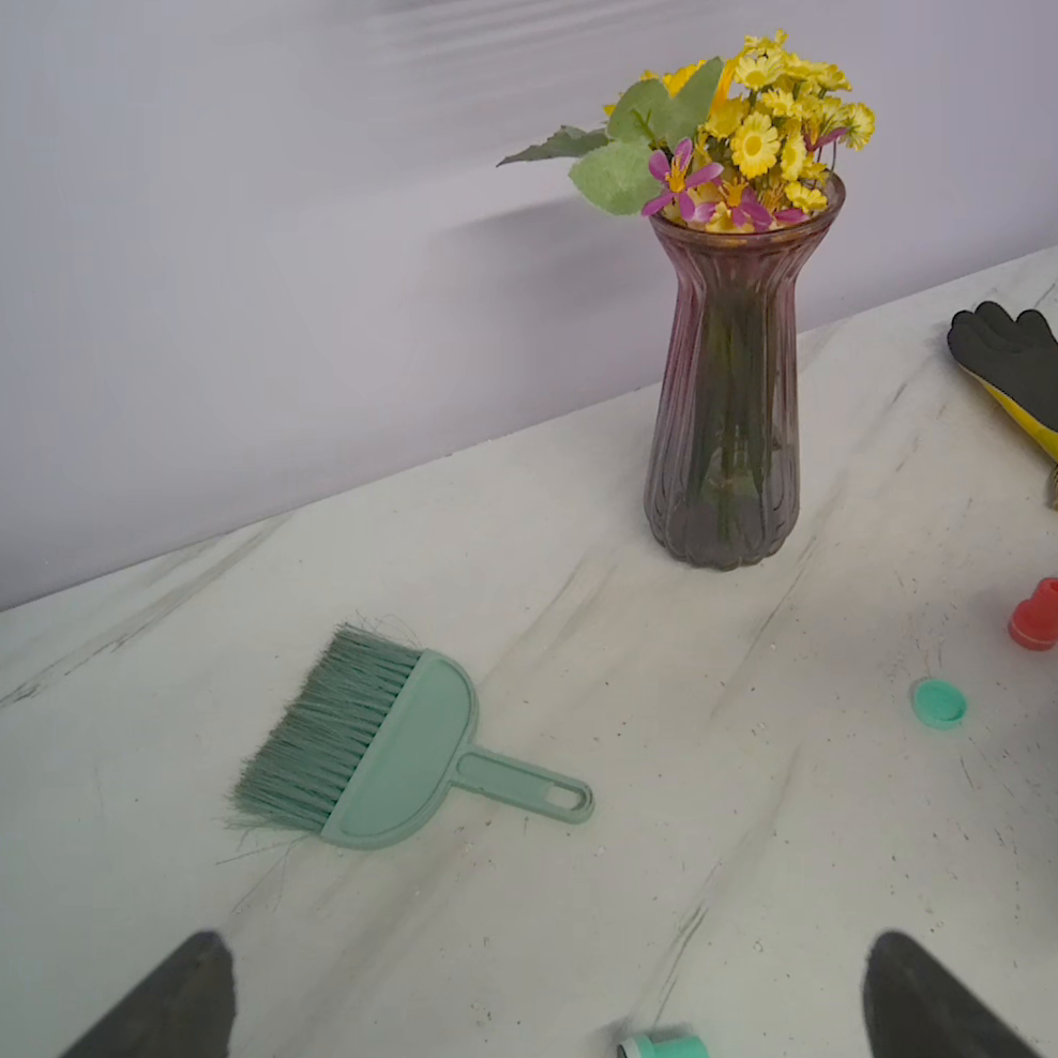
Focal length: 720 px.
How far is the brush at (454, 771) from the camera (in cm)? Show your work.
Actual size ~ 19.2 cm
Edges: (282, 717), (591, 814)
Size in the image = sqrt((591 - 282)**2 + (814 - 717)**2) = 324 px
Distance = focal length * actual size / size in the image = 720 * 19.2 / 324 = 42.7 cm
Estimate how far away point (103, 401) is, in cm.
49.9
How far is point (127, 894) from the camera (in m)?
0.382
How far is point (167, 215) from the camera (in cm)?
44.6
